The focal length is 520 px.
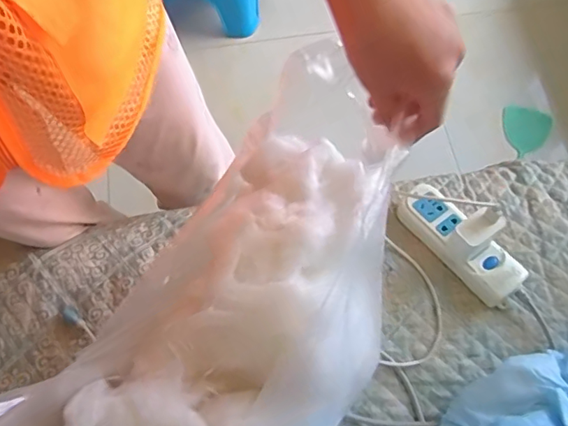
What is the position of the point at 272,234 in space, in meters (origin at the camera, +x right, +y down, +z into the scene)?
(-0.011, 0.017, 0.416)

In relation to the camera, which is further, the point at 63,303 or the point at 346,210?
the point at 63,303

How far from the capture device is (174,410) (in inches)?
15.14

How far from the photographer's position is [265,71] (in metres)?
1.321

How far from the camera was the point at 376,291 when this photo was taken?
0.462 m

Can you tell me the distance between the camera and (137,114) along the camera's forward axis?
486 mm

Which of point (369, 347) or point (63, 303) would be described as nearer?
point (369, 347)

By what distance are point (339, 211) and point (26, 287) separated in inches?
16.70

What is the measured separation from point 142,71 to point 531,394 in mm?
498

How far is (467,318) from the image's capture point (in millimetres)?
635

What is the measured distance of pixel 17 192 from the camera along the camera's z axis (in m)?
0.556

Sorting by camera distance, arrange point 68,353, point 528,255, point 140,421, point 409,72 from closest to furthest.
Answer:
point 409,72 < point 140,421 < point 68,353 < point 528,255

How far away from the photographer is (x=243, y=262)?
40.5 centimetres

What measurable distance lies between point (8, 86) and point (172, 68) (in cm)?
27.2

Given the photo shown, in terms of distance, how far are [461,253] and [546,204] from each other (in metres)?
0.158

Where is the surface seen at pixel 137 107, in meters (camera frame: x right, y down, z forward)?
(-0.141, -0.101, 0.483)

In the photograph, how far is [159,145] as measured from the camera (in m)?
0.616

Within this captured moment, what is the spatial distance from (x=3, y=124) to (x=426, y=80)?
11.14 inches

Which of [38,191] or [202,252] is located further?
[38,191]

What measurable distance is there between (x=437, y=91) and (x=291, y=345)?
212 mm

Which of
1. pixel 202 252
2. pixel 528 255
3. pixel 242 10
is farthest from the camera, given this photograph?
pixel 242 10

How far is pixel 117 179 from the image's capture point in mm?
1241

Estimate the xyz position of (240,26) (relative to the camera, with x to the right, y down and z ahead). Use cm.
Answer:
(-11.6, -48.0, 132.4)
